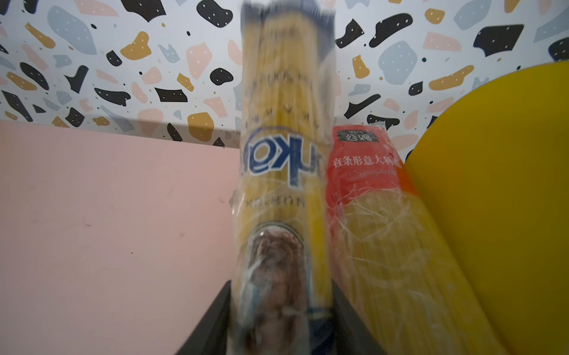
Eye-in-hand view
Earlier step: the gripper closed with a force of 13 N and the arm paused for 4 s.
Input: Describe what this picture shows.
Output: Two long packs of what look like dry noodles or pasta stand or lie on a pink surface, next to a large yellow curved object and in front of a white backdrop with colourful speckles.
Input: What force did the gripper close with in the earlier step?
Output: The gripper closed with a force of 13 N.
Input: Which is farther away in this picture, pixel (516,174) or pixel (69,165)? Reply in plain English.
Output: Pixel (69,165) is the more distant one.
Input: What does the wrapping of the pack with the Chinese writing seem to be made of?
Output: It seems to be made of thin, partly clear plastic.
Input: Please report the distance between the lens and the red pack at (363,160). No need to be exact. Reply in plain English.
Output: The red pack at (363,160) sits about 18 cm away.
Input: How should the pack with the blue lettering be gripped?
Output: Gently, without crushing the contents.
